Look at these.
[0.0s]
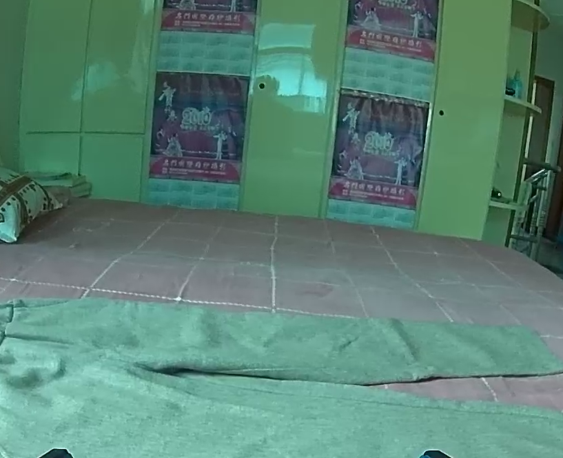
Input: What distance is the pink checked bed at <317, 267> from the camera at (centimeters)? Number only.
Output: 106.1
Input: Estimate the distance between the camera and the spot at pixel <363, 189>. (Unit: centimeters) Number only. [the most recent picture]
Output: 220.0
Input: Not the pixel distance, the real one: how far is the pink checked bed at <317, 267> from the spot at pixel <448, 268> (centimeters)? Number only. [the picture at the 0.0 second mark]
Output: 37.1
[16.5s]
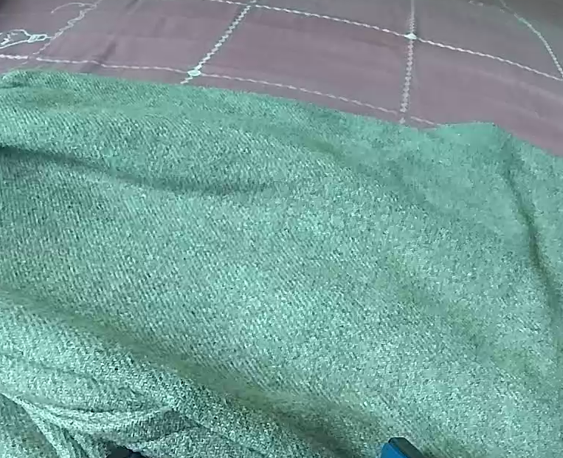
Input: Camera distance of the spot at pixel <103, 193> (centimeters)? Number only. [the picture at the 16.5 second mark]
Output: 22.1
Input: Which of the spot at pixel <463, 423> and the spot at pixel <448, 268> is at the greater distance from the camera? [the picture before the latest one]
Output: spot at pixel <448, 268>
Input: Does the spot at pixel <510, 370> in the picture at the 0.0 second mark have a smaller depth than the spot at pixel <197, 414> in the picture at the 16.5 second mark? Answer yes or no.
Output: no
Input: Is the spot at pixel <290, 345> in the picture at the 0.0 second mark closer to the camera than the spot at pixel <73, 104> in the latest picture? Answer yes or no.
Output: no
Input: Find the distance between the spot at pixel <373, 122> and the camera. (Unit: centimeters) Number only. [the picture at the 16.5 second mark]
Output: 31.0
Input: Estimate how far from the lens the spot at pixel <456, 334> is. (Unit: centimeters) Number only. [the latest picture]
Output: 19.7
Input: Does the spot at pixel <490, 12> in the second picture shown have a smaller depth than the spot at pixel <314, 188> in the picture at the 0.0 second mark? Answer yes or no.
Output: yes
